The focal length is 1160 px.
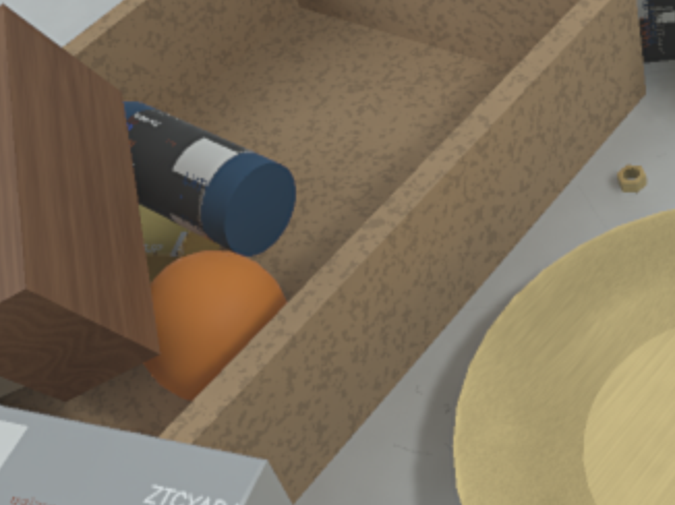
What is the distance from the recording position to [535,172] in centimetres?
54.9

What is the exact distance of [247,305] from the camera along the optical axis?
0.497m

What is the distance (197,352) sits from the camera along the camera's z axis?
1.611 ft

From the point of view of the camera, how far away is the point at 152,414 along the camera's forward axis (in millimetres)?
543

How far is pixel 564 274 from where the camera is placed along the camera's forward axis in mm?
507

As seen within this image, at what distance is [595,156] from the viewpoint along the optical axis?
58.6cm
